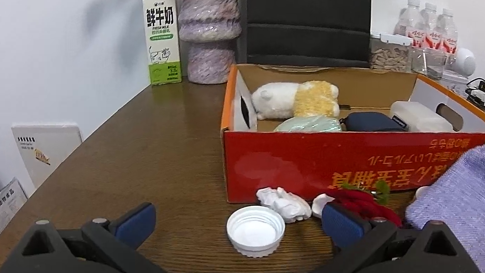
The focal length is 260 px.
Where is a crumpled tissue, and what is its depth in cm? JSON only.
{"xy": [284, 204], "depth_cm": 19.4}
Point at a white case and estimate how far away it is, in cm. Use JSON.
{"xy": [417, 117], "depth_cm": 28.8}
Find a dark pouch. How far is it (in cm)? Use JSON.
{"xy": [372, 122], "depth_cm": 30.0}
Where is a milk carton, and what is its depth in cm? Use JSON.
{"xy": [163, 34], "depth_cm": 52.6}
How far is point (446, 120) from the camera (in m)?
0.305
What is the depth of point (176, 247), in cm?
18.7
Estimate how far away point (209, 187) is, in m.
0.253
